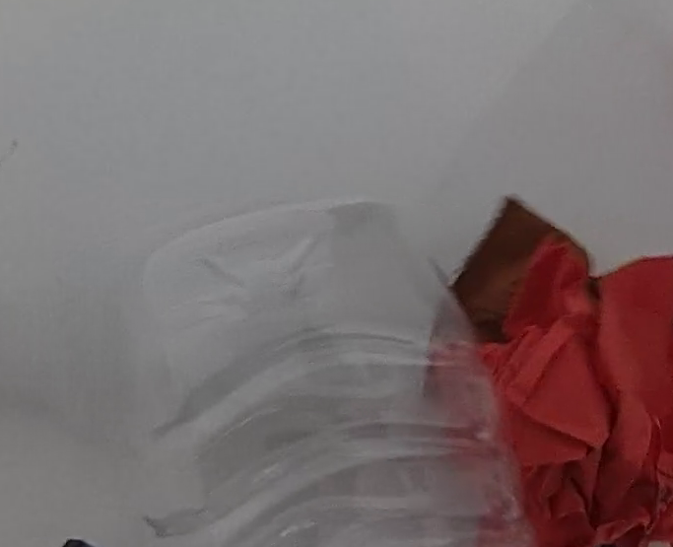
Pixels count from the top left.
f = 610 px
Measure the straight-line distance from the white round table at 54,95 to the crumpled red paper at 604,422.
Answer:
I'd say 15.4 cm.
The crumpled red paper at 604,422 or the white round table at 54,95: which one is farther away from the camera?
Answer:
Probably the white round table.
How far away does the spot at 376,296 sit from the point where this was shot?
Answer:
14.6 cm.
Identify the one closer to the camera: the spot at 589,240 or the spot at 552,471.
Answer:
Going with the spot at 552,471.
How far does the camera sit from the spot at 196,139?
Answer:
15.1 cm or so.
